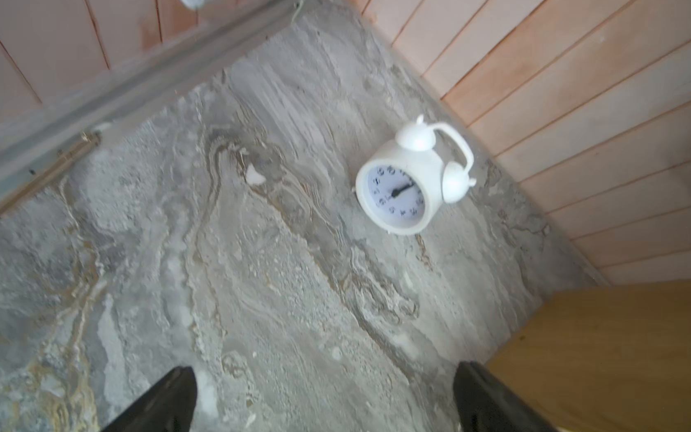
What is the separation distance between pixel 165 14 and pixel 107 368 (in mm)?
325

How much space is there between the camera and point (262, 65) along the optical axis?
0.318 metres

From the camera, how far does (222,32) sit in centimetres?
31.0

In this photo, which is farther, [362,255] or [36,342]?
[362,255]

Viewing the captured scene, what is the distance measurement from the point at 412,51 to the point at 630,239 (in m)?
0.446

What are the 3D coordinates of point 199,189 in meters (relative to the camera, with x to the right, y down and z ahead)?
(-0.136, -0.023, 0.246)

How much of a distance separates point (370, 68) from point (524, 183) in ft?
1.057

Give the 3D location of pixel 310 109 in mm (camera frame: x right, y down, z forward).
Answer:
(-44, -120, 330)

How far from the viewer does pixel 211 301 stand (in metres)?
0.224

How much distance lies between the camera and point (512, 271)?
40.7 centimetres

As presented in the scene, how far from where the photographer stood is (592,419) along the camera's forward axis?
21.6 cm

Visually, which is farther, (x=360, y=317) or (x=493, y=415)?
(x=360, y=317)

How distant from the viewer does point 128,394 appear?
0.607ft

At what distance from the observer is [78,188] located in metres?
0.205

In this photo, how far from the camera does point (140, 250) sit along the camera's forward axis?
212 millimetres

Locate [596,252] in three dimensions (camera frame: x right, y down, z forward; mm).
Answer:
(432, 59, 511)

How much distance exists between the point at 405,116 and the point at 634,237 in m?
0.409

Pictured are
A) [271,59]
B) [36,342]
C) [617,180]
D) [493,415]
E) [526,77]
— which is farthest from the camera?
[617,180]

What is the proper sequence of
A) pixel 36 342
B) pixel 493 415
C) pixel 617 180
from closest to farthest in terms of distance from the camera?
pixel 493 415, pixel 36 342, pixel 617 180

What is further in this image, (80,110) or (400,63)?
(400,63)

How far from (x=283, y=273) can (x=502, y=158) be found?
0.419 metres

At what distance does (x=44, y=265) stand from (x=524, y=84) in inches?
21.91

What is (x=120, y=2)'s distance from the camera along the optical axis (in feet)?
0.792
